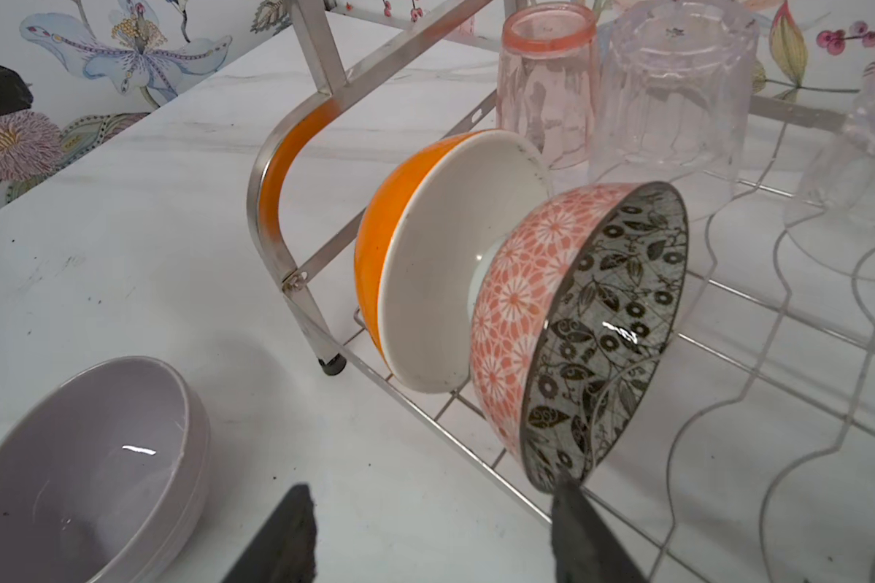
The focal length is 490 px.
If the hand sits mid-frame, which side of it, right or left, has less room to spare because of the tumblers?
right
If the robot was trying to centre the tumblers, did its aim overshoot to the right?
no
